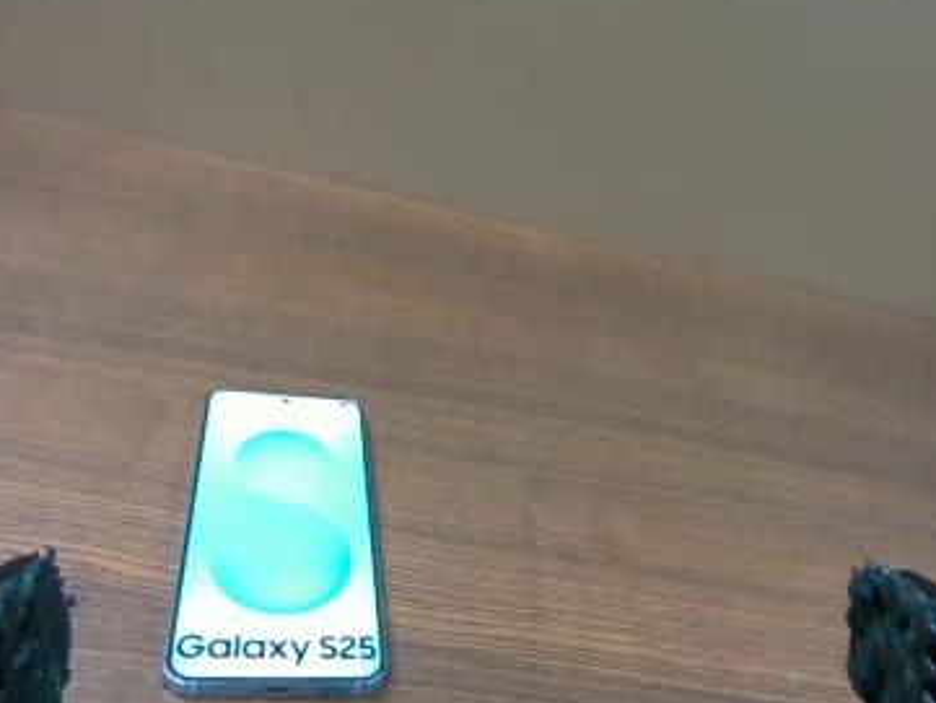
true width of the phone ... 0.07 meters
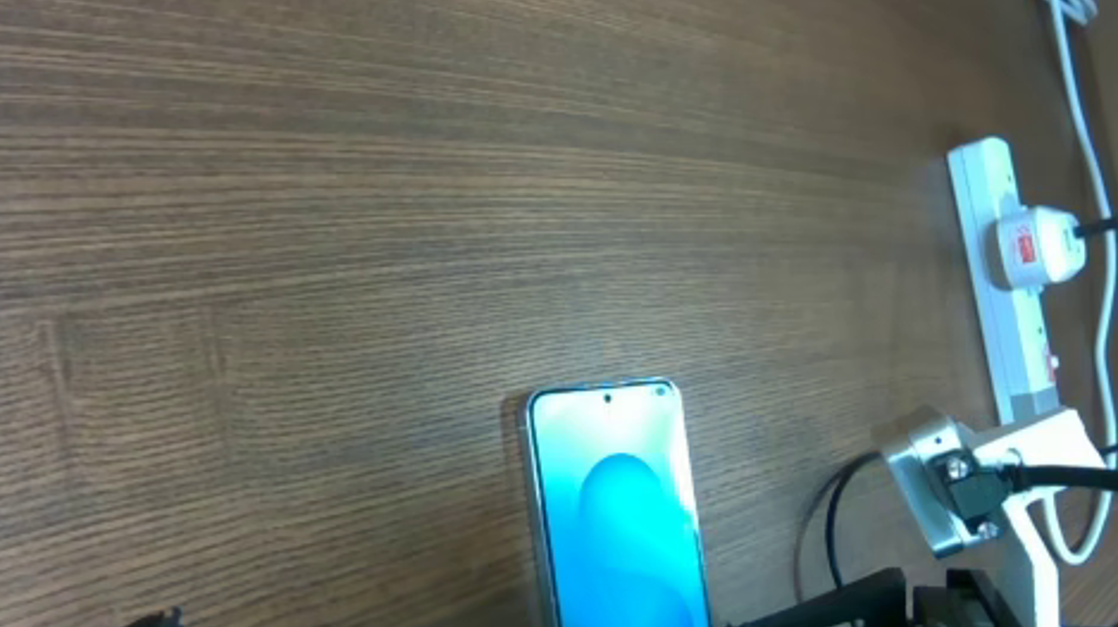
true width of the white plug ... 0.05 meters
